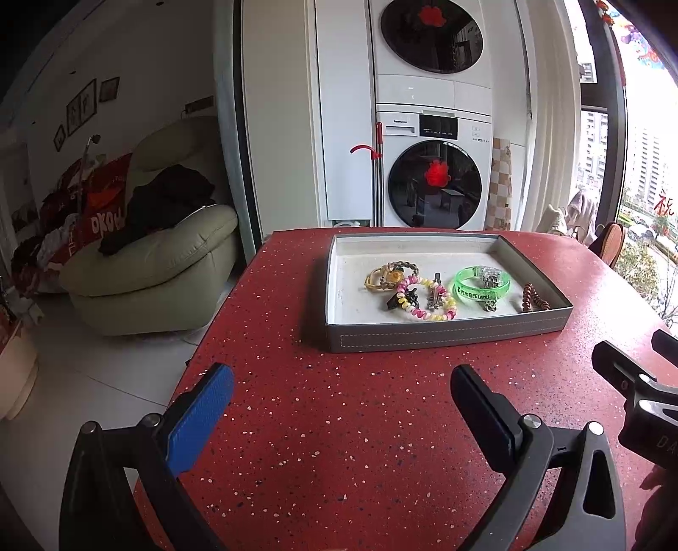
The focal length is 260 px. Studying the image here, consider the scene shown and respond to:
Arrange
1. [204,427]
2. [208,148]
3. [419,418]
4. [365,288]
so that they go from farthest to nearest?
[208,148] → [365,288] → [419,418] → [204,427]

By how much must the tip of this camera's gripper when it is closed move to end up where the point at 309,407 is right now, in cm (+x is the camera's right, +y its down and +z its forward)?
(-2.6, 6.1, 6.7)

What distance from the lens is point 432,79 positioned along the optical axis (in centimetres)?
86.1

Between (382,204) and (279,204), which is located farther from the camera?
(382,204)

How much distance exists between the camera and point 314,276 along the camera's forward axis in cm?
37.2

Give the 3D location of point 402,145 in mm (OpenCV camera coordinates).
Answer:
(283, -676, 1071)

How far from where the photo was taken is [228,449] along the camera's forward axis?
0.16 metres

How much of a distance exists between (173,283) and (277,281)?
0.66 meters

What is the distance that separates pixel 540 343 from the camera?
225mm

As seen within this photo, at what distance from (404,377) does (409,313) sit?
8.6 centimetres

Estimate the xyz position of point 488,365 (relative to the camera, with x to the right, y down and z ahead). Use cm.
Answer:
(14.1, 7.2, 21.5)

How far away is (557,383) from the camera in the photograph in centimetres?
17.9

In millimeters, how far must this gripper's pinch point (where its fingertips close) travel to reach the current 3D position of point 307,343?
136

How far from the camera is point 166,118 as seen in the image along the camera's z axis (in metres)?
1.36

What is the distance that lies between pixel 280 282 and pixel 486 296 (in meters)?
0.27

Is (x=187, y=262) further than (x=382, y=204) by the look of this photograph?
No

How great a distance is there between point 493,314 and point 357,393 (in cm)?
18.4

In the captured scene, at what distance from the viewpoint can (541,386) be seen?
0.18 meters

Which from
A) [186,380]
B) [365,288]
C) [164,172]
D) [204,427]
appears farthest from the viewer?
[164,172]

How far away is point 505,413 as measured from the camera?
6.8 centimetres

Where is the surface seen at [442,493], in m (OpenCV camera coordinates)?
(0.067, 0.136, 0.126)

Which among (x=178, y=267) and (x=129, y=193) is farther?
(x=129, y=193)

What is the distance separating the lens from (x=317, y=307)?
0.31 metres

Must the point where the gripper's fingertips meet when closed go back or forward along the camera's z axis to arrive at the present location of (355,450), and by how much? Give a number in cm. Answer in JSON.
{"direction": "forward", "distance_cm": 3.3}

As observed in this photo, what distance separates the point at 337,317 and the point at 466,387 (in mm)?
205

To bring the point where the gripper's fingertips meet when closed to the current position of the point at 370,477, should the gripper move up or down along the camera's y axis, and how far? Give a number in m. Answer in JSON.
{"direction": "down", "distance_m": 0.093}

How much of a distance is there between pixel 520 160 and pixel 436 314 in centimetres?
154.2
